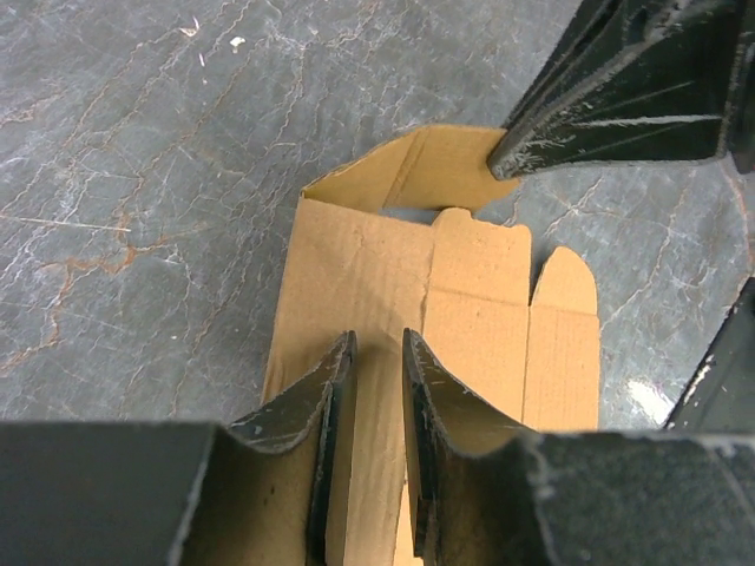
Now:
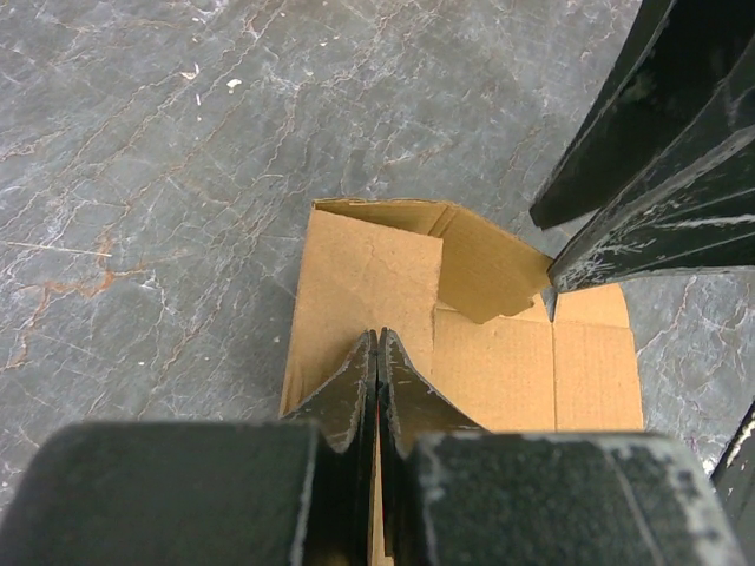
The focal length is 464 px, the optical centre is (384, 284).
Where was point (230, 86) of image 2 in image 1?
[234, 45]
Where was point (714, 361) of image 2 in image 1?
[679, 315]
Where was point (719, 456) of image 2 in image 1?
[678, 396]
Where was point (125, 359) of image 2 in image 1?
[157, 334]
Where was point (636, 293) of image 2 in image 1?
[619, 255]
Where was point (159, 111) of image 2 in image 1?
[162, 72]
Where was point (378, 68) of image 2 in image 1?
[382, 28]
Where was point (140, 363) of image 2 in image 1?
[173, 337]
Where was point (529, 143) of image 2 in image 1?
hidden
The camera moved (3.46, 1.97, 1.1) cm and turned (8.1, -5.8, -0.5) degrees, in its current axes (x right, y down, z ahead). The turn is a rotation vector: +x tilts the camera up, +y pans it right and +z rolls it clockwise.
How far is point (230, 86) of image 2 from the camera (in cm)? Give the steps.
Same point in image 1: (234, 45)
Lens distortion: small
With the camera's turn undone = (234, 45) rotated by (-8.1, 5.8, 0.5) degrees = (293, 127)
Parallax in x = 293 - 230 = 63 px
Pixels from centre = 293 - 384 = -91 px
Depth = (focal length * move right - pixels from centre * move ahead) / parallax = (464 * 3.46 - (-91) * 1.1) / 63 = (1605.44 - (-100.1)) / 63 = 1705.54 / 63 = 27.1 cm
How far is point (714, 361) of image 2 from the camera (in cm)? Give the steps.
Same point in image 1: (679, 315)
Lens distortion: small
With the camera's turn undone = (679, 315) rotated by (-8.1, 5.8, 0.5) degrees = (757, 390)
Parallax in x = 757 - 714 = 43 px
Pixels from centre = 757 - 384 = 373 px
Depth = (focal length * move right - pixels from centre * move ahead) / parallax = (464 * 3.46 - 373 * 1.1) / 43 = (1605.44 - 410.3) / 43 = 1195.14 / 43 = 27.8 cm
